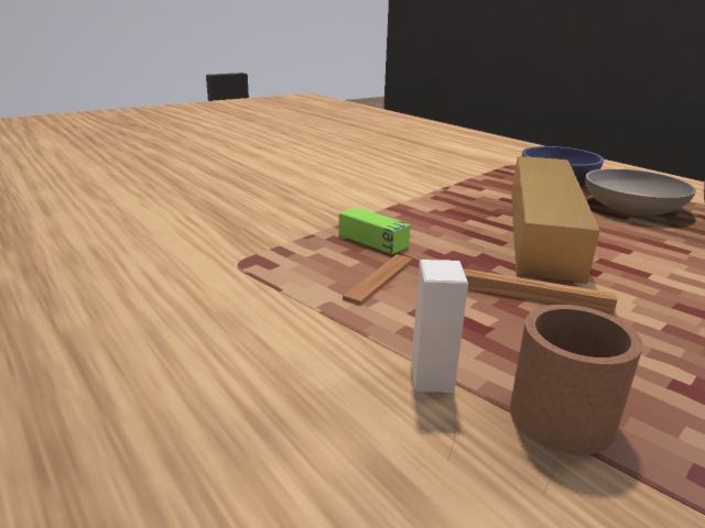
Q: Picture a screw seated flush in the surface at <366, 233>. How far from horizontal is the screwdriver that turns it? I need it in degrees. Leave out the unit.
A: 0
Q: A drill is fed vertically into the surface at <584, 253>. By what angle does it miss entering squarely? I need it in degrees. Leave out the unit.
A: 90
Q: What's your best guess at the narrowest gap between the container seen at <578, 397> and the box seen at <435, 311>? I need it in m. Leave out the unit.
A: 0.026
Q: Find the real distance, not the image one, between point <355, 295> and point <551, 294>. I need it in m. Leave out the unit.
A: 0.126
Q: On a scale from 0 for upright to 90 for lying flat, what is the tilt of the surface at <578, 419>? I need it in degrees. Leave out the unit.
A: 0
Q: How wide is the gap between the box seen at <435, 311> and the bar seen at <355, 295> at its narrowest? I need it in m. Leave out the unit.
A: 0.067
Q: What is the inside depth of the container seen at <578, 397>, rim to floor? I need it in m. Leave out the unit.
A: 0.043
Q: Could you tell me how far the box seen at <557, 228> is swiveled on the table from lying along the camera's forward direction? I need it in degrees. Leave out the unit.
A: 13
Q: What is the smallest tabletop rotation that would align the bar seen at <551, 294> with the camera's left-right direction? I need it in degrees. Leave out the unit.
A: 19
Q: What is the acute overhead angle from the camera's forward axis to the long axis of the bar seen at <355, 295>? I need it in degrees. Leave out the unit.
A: 30
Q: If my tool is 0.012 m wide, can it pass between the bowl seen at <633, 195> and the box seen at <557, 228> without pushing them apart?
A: yep
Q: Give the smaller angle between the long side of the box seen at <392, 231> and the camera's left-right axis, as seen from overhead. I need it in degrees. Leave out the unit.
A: 42
